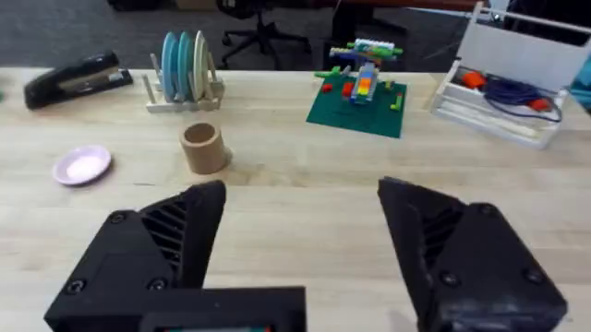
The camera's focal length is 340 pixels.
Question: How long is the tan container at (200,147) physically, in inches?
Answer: I'd put the tan container at (200,147) at 3.0 in.

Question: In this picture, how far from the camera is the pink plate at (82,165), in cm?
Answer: Close to 51.1 cm.

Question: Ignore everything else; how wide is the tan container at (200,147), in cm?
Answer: Somewhere near 5.5 cm.

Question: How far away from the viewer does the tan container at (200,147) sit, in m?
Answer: It's 0.463 m away.

